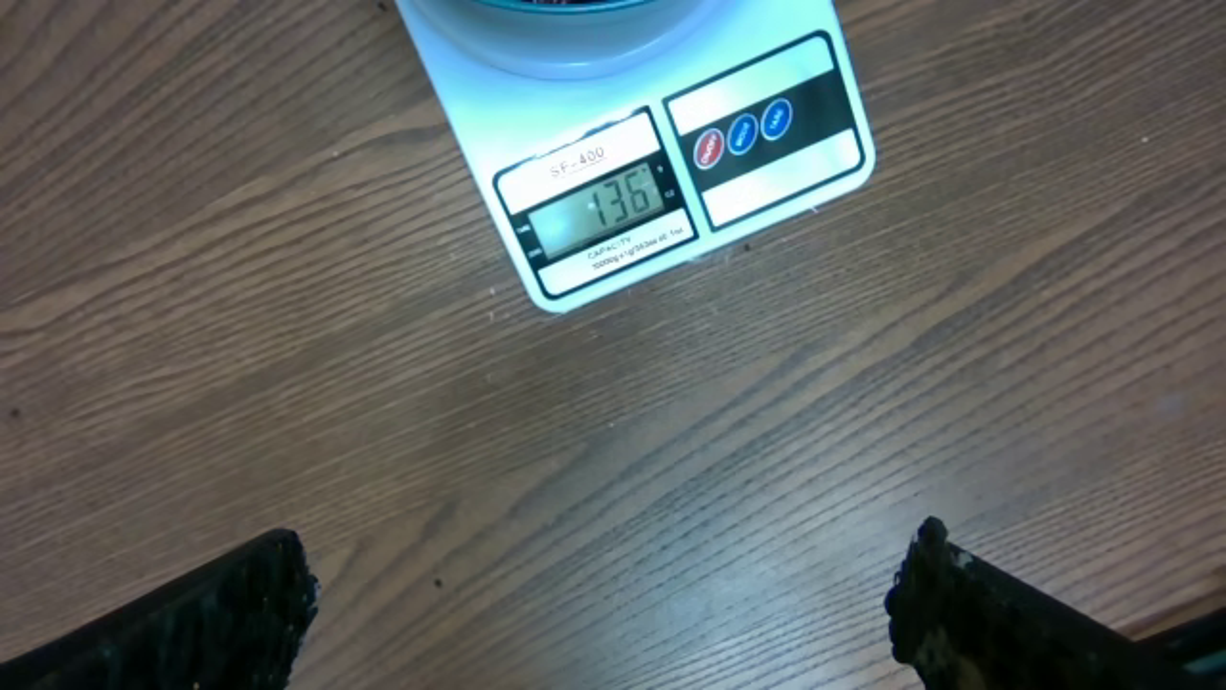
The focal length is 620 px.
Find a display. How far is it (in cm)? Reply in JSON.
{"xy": [619, 200], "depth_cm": 25.2}
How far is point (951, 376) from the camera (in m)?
0.283
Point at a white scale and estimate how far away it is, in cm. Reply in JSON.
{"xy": [648, 146], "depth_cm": 24.7}
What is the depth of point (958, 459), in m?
0.290
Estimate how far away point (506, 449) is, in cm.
28.9
